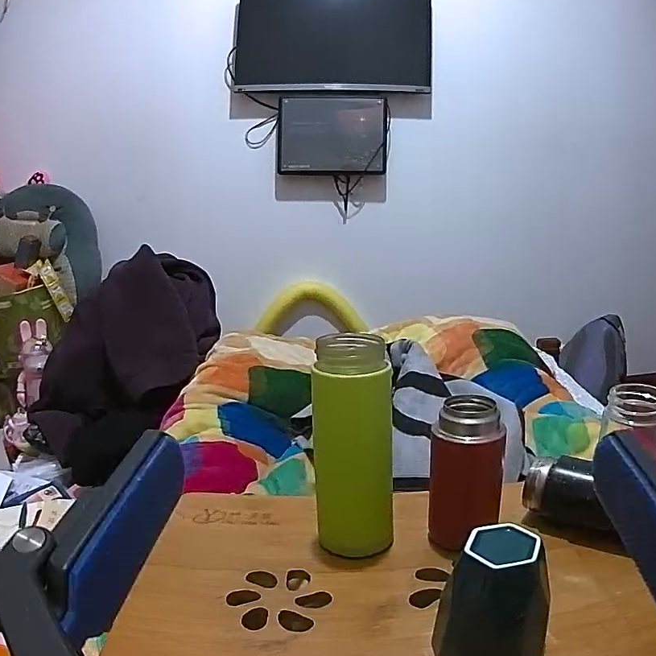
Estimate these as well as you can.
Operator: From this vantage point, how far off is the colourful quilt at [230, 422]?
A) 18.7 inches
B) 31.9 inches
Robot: B
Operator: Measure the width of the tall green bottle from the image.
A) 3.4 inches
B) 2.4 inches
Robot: B
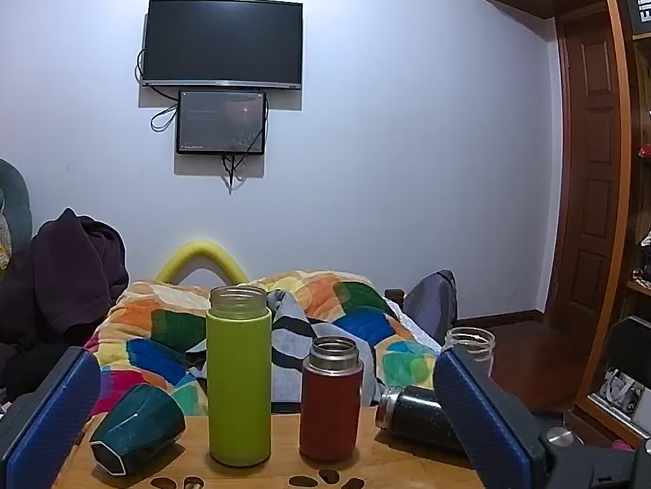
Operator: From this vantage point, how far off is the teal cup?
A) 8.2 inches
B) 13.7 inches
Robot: B
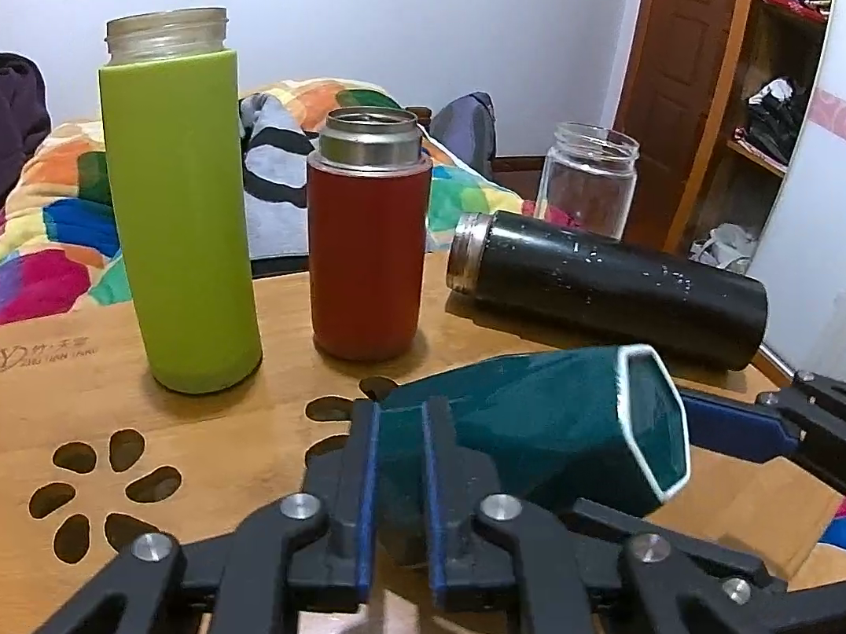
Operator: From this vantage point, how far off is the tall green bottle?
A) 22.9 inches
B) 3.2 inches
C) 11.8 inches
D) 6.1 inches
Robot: D
